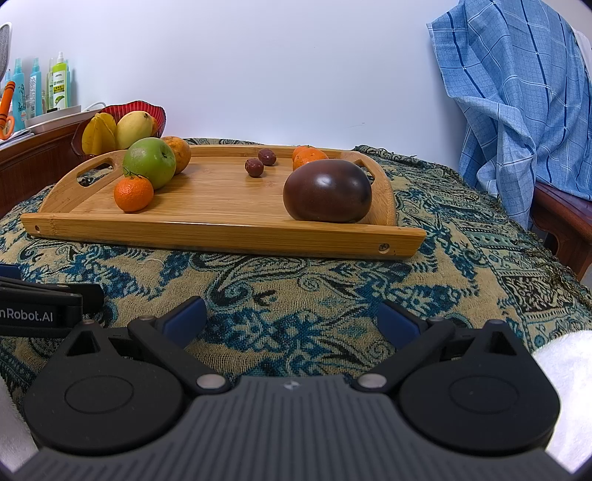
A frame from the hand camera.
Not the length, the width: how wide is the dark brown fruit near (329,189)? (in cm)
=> 4.4 centimetres wide.
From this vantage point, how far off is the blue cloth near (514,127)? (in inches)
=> It's about 15.1 inches away.
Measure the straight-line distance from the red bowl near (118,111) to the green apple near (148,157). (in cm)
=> roughly 46.7 centimetres
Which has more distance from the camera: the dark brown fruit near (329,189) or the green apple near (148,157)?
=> Farther: the green apple
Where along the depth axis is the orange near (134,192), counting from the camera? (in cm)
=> It's about 21.8 centimetres away.
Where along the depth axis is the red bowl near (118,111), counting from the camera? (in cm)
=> 52.8 centimetres from the camera.
